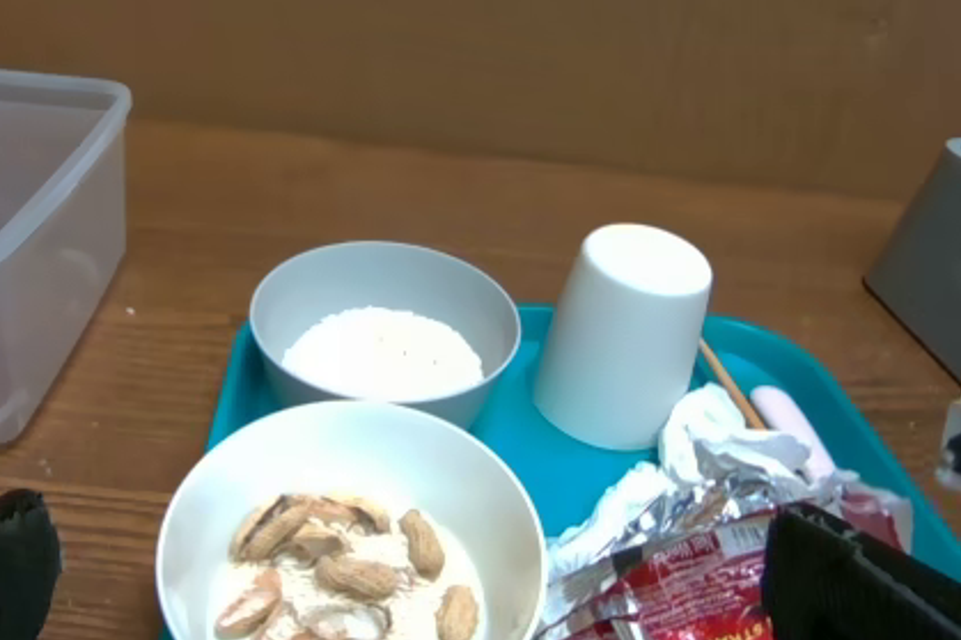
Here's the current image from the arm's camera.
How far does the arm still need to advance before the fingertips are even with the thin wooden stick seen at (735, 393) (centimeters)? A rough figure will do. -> About 22 cm
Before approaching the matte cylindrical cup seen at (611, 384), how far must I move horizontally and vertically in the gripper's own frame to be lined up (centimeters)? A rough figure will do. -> 9 cm right, then 12 cm down
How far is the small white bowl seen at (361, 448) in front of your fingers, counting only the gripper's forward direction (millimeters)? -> About 153 mm
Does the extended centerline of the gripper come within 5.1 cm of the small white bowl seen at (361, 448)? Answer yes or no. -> No
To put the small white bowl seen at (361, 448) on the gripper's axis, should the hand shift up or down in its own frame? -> Down
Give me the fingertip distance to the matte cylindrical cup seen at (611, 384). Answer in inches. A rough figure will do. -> About 10 in
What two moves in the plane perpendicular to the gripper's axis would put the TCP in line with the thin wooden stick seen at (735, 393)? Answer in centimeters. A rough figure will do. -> 15 cm right, then 13 cm down
